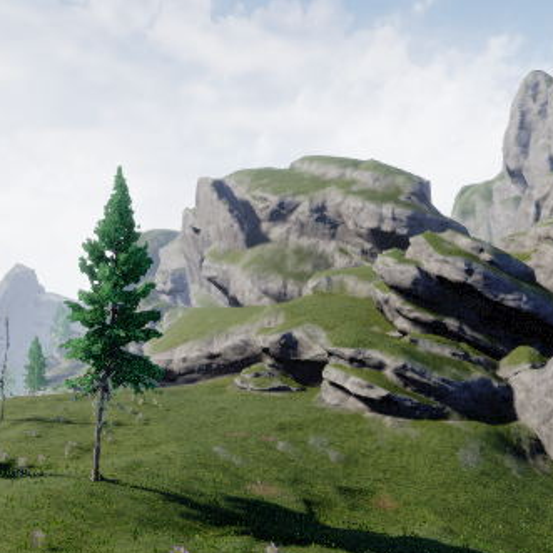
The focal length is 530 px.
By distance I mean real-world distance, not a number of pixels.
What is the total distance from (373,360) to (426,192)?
39534 mm

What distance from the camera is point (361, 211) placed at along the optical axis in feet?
241

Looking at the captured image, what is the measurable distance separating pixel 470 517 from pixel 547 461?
12718mm

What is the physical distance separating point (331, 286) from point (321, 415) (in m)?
23.6

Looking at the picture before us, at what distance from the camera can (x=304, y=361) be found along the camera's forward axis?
5341cm

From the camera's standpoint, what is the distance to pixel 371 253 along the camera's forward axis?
75.0 m

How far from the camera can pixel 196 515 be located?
81.7 ft

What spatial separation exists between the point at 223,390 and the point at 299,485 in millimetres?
20375

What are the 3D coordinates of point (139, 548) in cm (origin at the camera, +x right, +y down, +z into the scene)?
(-490, 967, 1919)

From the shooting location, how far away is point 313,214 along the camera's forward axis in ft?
255

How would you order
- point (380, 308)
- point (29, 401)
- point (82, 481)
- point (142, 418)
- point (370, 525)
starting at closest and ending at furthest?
point (82, 481)
point (370, 525)
point (142, 418)
point (29, 401)
point (380, 308)

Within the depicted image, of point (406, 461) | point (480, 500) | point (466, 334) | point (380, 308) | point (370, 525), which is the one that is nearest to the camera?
point (370, 525)

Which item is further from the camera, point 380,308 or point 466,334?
point 380,308

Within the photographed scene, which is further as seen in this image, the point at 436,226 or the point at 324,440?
the point at 436,226

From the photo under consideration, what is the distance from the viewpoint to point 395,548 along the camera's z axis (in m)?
24.4

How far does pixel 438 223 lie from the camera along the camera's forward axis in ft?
241

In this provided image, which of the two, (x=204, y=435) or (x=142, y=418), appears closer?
(x=204, y=435)

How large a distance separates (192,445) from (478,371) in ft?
81.4

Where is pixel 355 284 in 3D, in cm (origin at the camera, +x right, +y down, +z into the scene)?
(908, 97, 6319)

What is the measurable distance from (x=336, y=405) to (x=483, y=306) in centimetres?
1579

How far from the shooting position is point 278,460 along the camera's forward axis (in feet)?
112

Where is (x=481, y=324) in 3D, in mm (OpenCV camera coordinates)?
(18442, 4354, 49459)

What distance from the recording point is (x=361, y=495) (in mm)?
32389
